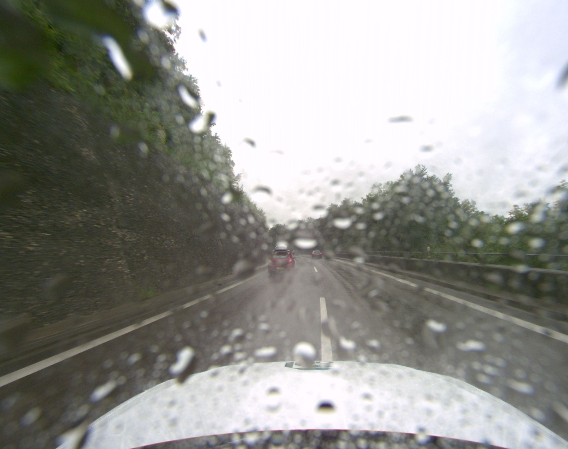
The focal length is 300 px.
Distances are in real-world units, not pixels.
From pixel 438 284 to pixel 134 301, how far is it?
1082 centimetres

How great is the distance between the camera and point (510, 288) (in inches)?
318

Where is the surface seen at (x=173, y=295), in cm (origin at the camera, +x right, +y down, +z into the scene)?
(-368, 238, 1019)

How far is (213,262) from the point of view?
16322 mm

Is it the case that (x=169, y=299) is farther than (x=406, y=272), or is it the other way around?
(x=406, y=272)

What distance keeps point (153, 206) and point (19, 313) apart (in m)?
6.86

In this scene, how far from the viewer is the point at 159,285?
34.5 feet

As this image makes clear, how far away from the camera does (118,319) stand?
23.0 feet

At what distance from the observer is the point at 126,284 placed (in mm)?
8851

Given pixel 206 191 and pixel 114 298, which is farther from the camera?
pixel 206 191

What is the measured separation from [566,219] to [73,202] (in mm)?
23430

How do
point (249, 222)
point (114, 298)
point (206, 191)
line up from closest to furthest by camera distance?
point (114, 298) < point (206, 191) < point (249, 222)

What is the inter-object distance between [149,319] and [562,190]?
63.5 feet

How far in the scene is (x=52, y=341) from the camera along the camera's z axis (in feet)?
17.5

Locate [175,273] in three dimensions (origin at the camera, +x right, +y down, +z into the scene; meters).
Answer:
(-4.22, 1.95, 12.02)

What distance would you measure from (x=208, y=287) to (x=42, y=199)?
6.74 meters

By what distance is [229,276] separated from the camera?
57.5ft

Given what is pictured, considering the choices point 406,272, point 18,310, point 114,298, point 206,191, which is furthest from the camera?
point 206,191

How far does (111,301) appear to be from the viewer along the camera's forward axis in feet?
26.5

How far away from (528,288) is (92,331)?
10.5 m

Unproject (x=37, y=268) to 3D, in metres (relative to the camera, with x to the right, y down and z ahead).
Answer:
(-4.96, 0.90, 6.36)

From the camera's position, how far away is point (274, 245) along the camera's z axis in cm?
1924

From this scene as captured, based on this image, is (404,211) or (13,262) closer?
(13,262)
